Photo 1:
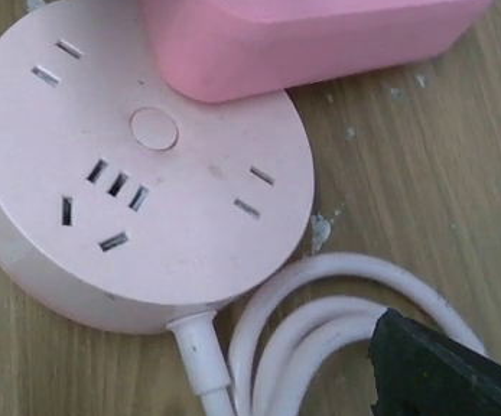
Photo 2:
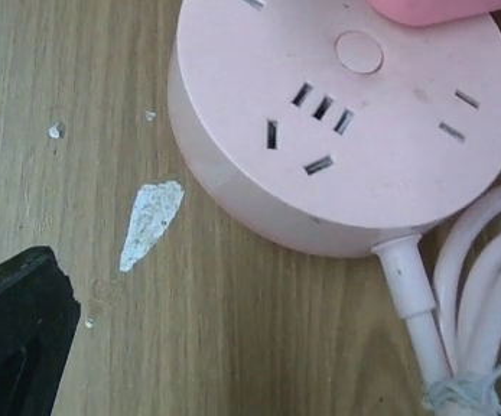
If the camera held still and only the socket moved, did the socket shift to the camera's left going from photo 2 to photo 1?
Yes
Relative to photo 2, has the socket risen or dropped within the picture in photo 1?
Dropped
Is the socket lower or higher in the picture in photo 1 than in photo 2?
Lower
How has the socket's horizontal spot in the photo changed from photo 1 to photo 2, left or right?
Right
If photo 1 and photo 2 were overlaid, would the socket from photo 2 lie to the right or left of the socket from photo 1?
Right
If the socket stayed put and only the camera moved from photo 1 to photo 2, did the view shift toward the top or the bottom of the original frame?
The bottom
